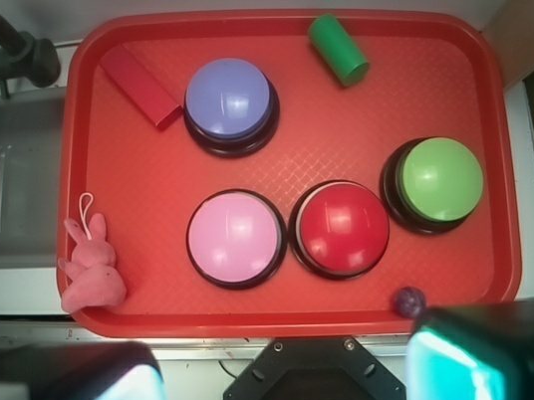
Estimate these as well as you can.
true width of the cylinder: 31 millimeters.
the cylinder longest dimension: 69 millimeters.
